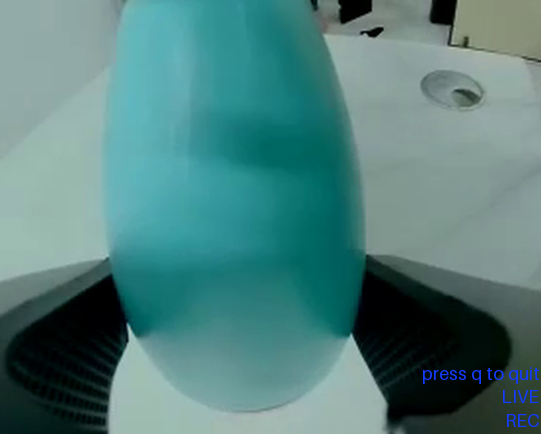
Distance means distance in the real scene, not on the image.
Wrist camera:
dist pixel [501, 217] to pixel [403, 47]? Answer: 23.3 cm
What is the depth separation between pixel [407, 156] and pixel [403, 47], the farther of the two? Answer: 7.3 cm
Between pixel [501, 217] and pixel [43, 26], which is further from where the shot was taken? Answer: pixel [43, 26]
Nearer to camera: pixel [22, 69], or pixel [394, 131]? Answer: pixel [394, 131]
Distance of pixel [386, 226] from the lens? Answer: 20.8 cm
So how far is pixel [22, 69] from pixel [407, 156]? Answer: 116.9 cm
